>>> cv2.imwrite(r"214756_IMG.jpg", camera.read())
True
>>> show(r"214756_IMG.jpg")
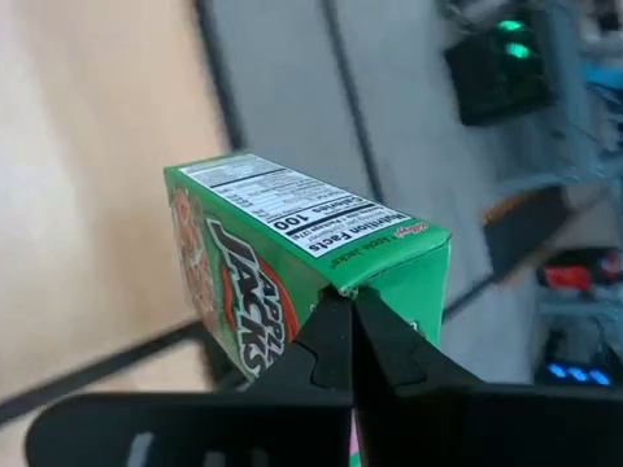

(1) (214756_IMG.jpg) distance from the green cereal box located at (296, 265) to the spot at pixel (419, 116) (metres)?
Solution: 2.261
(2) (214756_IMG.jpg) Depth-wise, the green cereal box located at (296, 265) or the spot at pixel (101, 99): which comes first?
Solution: green cereal box located at (296, 265)
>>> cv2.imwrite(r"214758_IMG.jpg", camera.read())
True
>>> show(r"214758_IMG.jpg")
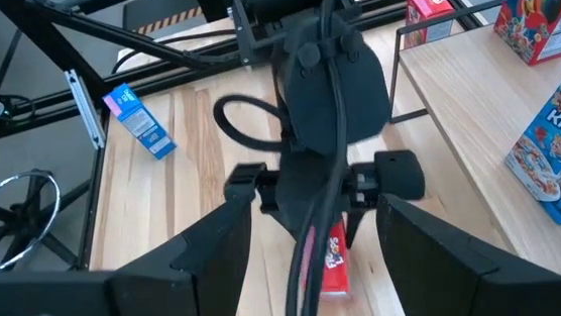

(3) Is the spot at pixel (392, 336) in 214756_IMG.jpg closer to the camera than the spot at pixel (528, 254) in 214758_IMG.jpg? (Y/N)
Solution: Y
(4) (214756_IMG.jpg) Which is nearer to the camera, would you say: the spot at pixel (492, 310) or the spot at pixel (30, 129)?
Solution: spot at pixel (30, 129)
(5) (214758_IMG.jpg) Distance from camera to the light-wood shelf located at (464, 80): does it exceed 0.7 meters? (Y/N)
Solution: N
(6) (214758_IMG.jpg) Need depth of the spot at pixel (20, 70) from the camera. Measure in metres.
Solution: 2.376
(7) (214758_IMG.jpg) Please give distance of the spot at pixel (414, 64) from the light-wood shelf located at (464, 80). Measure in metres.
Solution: 0.061
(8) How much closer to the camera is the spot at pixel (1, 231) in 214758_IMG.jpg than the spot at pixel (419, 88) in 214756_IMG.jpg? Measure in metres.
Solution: 0.724
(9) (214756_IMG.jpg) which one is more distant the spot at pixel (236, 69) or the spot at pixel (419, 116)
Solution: spot at pixel (419, 116)
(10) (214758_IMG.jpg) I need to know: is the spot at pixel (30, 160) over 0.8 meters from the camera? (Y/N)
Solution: Y
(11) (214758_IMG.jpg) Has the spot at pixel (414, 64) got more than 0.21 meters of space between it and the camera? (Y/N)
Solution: Y
